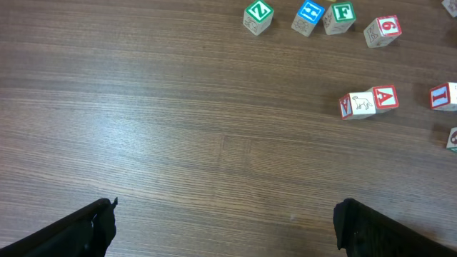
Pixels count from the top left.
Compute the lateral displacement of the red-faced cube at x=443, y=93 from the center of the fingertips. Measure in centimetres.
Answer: From here, 28.0 centimetres right.
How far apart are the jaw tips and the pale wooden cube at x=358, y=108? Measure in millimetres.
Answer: 259 millimetres, roughly.
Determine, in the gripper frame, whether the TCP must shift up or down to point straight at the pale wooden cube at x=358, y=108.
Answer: Go down.
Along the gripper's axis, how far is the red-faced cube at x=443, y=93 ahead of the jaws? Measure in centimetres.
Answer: Close to 21.9 centimetres.
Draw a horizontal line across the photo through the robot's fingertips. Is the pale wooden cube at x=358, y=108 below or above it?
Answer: The pale wooden cube at x=358, y=108 appears above the robot's fingertips in the photo.
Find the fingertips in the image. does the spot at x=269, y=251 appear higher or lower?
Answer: The spot at x=269, y=251 is lower in the image.
